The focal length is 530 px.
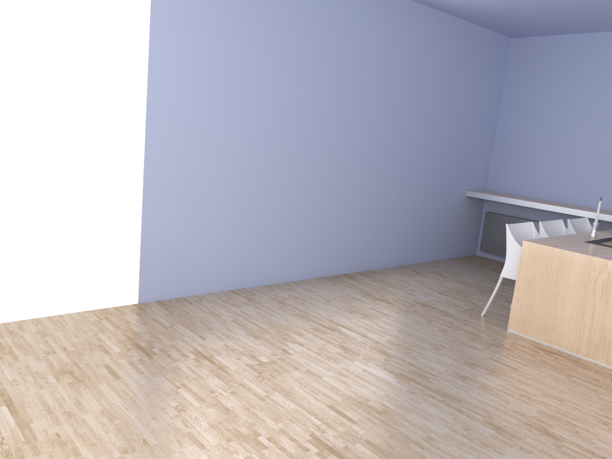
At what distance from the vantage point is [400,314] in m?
4.24

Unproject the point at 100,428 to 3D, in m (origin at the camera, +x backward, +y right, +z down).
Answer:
(-2.32, -0.90, 0.87)

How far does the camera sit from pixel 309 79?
451cm

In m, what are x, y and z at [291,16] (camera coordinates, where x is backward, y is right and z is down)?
(-4.26, -0.12, -1.71)

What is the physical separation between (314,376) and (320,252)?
82.3 inches

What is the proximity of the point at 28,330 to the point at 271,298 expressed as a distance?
177cm

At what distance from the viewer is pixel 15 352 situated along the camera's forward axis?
2945 millimetres

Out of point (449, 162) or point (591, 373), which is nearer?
point (591, 373)

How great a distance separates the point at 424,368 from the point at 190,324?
1556mm

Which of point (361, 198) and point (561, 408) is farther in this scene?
point (361, 198)

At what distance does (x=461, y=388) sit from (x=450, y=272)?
286cm

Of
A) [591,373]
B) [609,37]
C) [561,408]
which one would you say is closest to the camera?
[561,408]

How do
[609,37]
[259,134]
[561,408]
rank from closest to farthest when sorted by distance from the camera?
[561,408], [259,134], [609,37]

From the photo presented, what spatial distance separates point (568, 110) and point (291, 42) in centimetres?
346

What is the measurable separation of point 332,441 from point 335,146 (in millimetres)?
3011

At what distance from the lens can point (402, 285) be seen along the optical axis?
507 centimetres

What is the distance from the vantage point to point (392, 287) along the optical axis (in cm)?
497

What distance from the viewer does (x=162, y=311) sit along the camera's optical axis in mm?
3780

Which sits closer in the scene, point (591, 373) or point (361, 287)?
point (591, 373)

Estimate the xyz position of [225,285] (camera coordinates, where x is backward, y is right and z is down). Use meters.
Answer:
(-4.37, -0.67, 0.47)

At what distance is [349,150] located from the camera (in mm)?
4990

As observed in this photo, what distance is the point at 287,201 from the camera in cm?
463

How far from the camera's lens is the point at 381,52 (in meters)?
5.01
